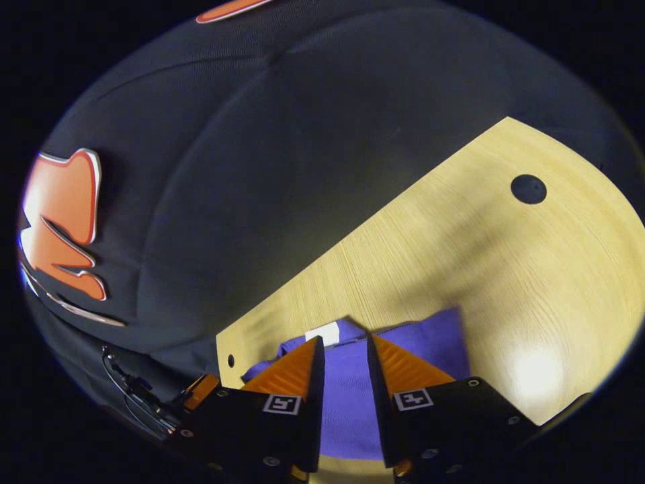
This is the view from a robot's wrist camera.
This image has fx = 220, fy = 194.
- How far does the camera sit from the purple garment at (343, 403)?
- ~23.7 centimeters
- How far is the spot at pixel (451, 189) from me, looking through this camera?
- ~29.2 centimeters
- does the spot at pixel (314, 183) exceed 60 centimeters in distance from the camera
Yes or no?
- no
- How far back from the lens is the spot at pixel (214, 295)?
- ~41.9 centimeters
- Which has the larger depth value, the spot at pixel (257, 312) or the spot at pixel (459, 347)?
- the spot at pixel (257, 312)
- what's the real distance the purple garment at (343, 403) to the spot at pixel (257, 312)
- ~35.2 centimeters
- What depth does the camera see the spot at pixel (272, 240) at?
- ~34.2 centimeters
